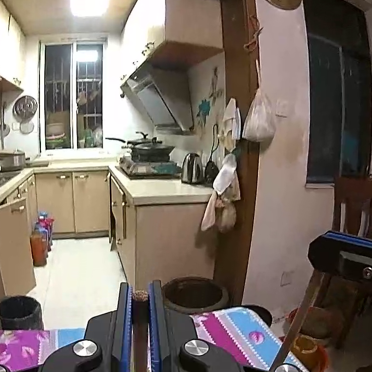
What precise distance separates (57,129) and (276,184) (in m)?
2.681

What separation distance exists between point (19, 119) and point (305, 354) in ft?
11.096

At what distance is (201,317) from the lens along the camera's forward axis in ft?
2.195

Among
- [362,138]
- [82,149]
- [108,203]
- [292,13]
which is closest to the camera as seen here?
[292,13]

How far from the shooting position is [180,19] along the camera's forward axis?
4.929 feet

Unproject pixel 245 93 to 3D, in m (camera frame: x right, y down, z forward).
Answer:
(0.314, -0.474, 1.459)

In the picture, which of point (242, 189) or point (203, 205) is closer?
point (242, 189)

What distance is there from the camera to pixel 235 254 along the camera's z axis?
1.661 m

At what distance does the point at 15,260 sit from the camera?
1.601 metres

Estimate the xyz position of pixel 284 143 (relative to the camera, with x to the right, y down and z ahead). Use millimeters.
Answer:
(529, -230, 1520)

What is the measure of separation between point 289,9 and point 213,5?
1.474 ft

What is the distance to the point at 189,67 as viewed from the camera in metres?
2.187

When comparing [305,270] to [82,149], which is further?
[82,149]

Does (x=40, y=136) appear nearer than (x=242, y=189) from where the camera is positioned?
No

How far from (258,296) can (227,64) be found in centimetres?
135.4

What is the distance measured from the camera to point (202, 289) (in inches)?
67.34

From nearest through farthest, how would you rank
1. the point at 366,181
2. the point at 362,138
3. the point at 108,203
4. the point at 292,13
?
the point at 292,13 → the point at 366,181 → the point at 362,138 → the point at 108,203

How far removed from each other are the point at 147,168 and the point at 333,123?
1.347 metres

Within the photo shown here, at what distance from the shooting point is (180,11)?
4.895 ft

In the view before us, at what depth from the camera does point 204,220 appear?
1.650 metres

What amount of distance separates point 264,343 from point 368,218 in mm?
1645

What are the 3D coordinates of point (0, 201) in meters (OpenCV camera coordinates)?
(-1.112, 0.079, 1.536)

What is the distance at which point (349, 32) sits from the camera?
1724 millimetres
